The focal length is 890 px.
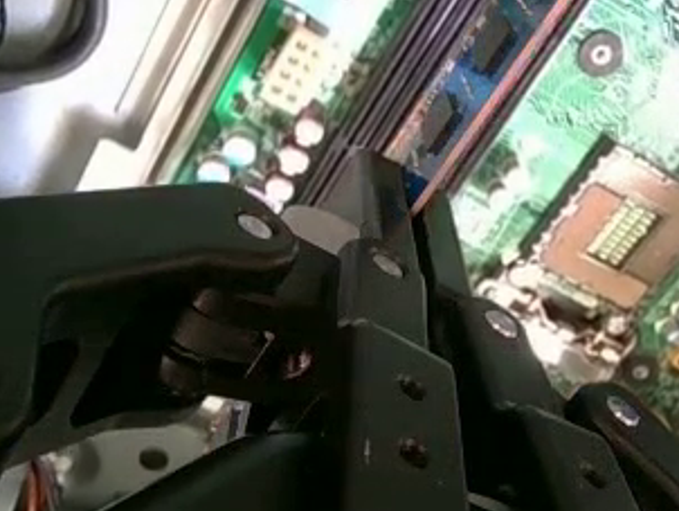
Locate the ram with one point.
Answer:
(520,12)

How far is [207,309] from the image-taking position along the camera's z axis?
0.344 ft

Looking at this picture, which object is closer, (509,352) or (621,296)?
(509,352)

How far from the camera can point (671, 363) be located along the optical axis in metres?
0.275

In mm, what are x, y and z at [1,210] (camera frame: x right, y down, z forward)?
(-33, -4, 88)

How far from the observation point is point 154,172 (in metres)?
0.249

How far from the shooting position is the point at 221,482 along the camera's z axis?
7.8cm

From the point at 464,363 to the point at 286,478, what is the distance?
1.59 inches

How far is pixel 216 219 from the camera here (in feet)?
0.351

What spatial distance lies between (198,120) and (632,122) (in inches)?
4.55

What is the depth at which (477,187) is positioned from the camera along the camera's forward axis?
24.5cm

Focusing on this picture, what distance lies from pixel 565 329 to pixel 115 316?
0.193 m

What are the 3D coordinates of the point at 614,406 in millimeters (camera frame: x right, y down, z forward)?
(36, 20, 117)

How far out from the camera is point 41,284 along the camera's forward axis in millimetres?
81

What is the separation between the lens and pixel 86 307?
0.088m

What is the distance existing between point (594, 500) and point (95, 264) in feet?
0.177

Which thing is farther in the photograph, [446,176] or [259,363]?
[446,176]

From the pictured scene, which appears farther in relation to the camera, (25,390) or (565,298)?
(565,298)
